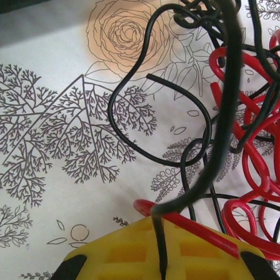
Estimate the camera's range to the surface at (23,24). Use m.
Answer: Close to 0.108 m.
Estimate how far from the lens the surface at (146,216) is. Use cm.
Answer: 10.1 cm.
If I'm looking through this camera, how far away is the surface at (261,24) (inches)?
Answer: Somewhere near 4.5 in.
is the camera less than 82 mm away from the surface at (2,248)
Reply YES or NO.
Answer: NO
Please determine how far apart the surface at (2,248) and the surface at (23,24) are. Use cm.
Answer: Roughly 9.5 cm in a straight line.
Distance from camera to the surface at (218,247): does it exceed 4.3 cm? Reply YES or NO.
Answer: YES
